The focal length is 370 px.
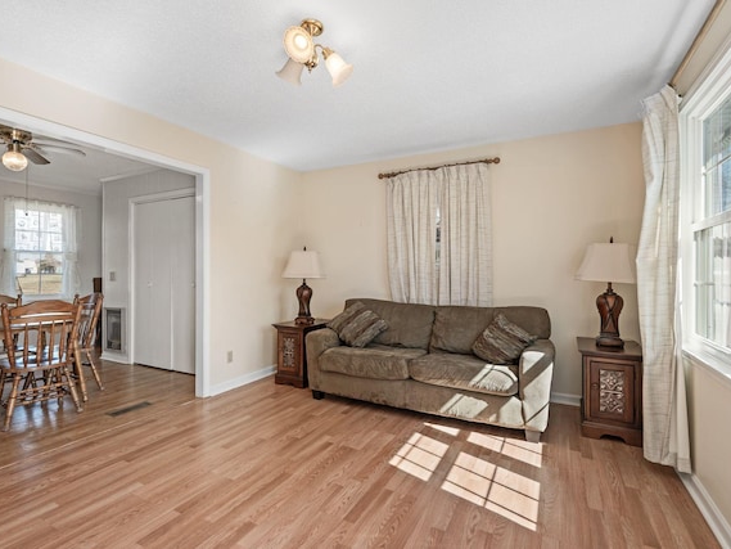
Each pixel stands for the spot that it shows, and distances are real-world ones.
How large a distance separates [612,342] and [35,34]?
4150mm

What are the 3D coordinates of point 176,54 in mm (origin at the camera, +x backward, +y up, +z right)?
(-2243, 1309, -1125)

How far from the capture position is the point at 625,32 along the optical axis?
1.98 m

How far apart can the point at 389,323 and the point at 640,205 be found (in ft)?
8.06

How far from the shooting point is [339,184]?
15.2 ft

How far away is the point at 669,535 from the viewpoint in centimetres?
167

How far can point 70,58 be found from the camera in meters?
2.30

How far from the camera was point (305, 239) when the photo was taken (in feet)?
16.0

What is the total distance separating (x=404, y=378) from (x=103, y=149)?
2.95 m

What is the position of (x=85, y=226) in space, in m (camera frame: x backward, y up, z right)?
(-6.13, 0.77, -4.53)

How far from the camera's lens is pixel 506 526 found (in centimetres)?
175

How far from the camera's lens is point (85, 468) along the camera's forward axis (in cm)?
230

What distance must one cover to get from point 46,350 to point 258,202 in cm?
245

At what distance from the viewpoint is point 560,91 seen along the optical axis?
8.70 feet

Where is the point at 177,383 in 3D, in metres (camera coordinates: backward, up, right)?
(-4.05, -1.18, -2.02)

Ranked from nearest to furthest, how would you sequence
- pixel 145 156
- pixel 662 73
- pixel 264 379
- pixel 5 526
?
pixel 5 526 → pixel 662 73 → pixel 145 156 → pixel 264 379

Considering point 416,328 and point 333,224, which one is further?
point 333,224

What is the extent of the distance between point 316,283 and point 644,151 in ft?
11.7

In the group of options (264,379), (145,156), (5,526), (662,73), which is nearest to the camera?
(5,526)

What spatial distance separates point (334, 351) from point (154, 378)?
2.30 m

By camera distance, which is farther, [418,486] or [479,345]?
[479,345]

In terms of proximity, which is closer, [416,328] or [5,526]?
[5,526]

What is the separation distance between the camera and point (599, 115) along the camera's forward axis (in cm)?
304
